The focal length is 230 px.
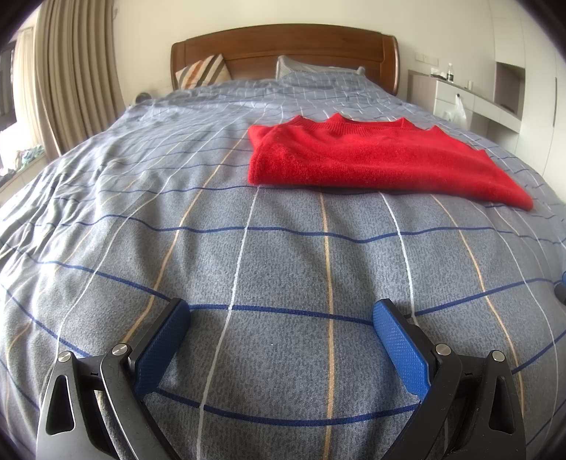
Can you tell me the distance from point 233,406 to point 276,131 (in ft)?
0.81

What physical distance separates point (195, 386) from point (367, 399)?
0.07m

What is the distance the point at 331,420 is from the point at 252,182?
0.508ft

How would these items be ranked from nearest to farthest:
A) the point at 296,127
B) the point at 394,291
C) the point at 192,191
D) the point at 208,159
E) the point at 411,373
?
the point at 411,373 → the point at 394,291 → the point at 192,191 → the point at 208,159 → the point at 296,127

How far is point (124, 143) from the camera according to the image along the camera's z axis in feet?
1.20

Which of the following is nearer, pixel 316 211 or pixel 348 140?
pixel 316 211

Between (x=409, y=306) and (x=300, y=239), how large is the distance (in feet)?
0.23

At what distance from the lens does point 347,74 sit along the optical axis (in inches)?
46.88

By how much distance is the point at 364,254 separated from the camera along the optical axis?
118 millimetres

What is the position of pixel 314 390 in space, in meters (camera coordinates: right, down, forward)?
(0.012, 0.058, 0.067)

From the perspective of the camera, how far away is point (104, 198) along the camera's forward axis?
7.03 inches

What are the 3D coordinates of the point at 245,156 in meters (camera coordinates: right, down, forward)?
(-0.042, -0.083, 0.243)

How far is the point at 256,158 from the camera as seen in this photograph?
164 mm

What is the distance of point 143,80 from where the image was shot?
145.5cm

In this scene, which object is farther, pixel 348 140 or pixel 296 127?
pixel 296 127

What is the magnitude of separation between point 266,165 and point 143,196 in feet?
0.38

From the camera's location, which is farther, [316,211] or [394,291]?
[316,211]

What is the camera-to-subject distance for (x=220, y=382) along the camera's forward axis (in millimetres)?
71

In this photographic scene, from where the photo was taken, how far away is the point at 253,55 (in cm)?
129.7

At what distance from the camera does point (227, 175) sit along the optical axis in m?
0.20

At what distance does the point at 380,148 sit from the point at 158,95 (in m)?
2.16

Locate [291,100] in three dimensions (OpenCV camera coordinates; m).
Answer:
(0.034, -0.482, 0.751)

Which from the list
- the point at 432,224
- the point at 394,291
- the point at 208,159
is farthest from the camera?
the point at 208,159
